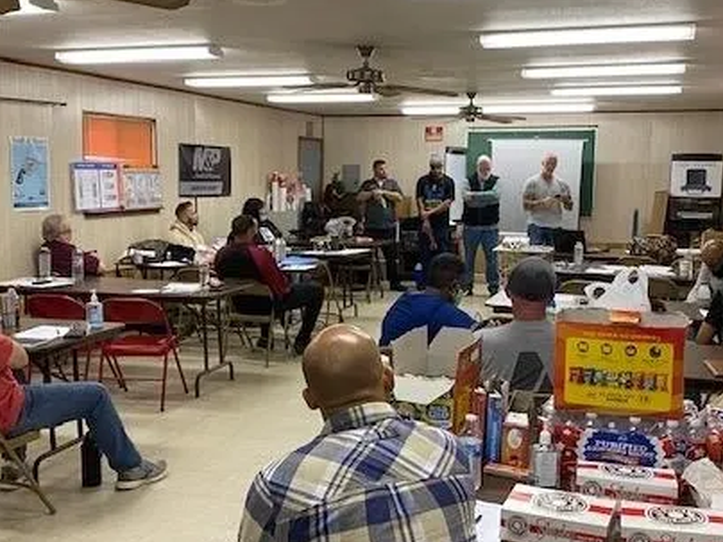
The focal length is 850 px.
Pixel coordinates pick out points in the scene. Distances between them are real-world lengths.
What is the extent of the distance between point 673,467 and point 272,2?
368cm

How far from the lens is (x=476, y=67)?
7450 mm

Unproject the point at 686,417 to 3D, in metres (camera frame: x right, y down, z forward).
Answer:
(0.85, 0.38, 2.20)

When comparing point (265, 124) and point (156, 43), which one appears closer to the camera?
point (156, 43)

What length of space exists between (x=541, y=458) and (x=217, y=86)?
7.95m

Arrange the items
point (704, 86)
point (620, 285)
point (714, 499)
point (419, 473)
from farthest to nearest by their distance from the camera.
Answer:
point (704, 86) > point (620, 285) > point (714, 499) > point (419, 473)

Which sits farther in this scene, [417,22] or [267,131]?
[267,131]

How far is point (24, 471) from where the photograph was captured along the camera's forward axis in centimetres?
374

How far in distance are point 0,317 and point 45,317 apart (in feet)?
3.62

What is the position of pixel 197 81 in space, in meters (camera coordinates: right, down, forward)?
(-1.71, -1.99, 8.94)

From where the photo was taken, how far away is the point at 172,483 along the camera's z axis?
13.9 feet

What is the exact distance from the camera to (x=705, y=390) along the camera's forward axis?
3384mm

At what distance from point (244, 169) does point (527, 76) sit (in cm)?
447

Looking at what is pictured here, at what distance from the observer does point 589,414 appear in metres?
2.21

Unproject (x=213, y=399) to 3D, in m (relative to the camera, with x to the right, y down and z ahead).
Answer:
(-1.01, 0.88, 5.80)

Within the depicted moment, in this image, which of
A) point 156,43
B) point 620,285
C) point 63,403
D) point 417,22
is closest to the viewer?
point 620,285

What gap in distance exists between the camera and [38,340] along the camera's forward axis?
4.09 m

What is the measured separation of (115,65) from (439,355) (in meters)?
6.24

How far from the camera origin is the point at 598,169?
11.8 m

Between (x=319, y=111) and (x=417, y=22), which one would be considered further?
(x=319, y=111)

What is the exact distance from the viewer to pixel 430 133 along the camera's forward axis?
12543mm

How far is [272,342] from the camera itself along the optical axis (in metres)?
7.41

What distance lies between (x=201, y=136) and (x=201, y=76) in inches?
68.9
